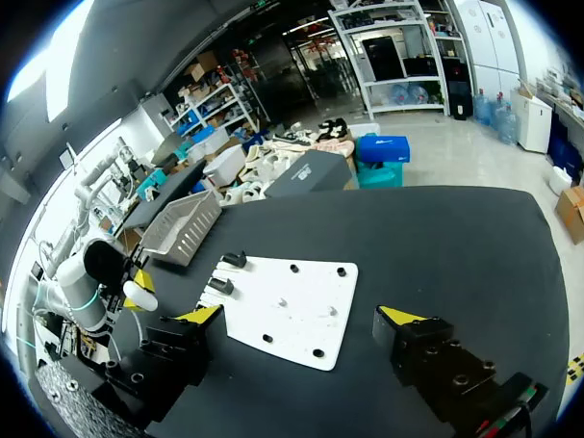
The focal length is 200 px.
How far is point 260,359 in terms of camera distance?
0.789 ft

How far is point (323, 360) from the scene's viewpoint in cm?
20.3

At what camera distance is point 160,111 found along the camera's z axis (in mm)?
3855

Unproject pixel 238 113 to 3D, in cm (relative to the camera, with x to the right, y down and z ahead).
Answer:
(-99.8, -195.9, 328.9)

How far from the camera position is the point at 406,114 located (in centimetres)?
235.6

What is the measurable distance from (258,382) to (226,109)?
4146mm

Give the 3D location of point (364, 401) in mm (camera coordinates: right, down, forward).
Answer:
(80, 206, 148)

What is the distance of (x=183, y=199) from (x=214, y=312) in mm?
704

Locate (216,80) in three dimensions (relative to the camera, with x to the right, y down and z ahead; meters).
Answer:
(-1.336, -2.467, 2.799)

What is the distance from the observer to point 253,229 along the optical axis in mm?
472

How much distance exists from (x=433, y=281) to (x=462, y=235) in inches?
3.86

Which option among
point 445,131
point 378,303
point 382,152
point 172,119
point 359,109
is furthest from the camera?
point 172,119

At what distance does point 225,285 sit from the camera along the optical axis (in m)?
0.327

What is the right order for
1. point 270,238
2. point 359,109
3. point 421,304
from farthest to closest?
point 359,109 > point 270,238 > point 421,304

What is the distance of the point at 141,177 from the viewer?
48.96 inches

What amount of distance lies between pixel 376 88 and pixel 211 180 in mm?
2588

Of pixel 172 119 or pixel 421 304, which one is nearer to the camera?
pixel 421 304

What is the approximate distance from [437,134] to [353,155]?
148.2cm

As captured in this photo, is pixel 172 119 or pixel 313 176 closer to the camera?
pixel 313 176

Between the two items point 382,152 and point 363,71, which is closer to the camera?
point 382,152

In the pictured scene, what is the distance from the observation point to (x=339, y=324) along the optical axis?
0.755ft

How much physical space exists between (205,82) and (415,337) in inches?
166.53

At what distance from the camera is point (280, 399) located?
186mm
